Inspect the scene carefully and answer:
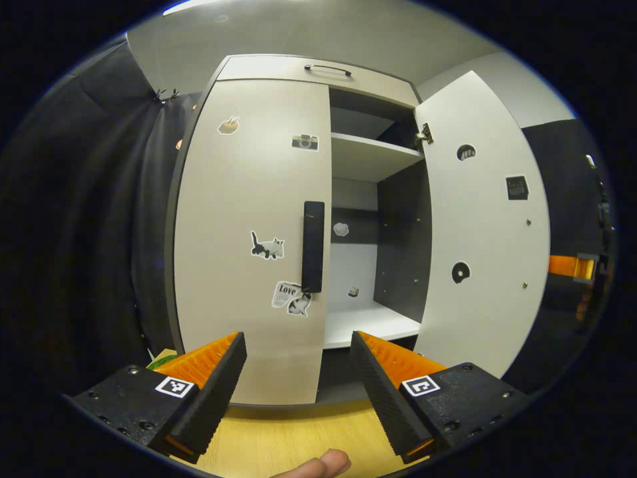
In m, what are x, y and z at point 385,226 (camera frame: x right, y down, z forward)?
(0.205, -0.045, 0.621)

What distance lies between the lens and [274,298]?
12.10 inches

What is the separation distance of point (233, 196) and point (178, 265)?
148 mm

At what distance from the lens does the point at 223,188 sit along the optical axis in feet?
0.947

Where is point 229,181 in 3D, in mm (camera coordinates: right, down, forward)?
(-134, -100, 291)

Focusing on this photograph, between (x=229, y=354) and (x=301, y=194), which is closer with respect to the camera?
(x=229, y=354)

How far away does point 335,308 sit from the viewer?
59.0cm

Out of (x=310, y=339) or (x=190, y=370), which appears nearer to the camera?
(x=190, y=370)

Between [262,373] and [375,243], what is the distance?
53.1 centimetres

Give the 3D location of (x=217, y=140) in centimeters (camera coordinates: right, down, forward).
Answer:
(-16.2, -18.7, 28.6)

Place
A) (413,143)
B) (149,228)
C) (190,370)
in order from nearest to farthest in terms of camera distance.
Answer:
(190,370) → (413,143) → (149,228)

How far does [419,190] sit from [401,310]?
13.79 inches

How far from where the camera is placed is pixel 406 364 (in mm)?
90

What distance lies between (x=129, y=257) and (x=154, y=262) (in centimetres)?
11.6

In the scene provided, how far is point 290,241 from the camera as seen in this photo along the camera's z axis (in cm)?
31.2

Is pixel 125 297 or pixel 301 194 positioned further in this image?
pixel 125 297

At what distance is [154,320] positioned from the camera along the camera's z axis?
601 mm

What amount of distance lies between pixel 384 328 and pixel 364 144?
17.79 inches

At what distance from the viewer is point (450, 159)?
12.81 inches

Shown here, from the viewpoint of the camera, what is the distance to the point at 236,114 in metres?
0.295

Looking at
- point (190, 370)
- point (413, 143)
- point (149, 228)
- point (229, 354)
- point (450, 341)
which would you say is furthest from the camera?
point (149, 228)

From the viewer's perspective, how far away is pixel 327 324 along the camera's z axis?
446mm

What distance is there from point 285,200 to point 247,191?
6.0cm
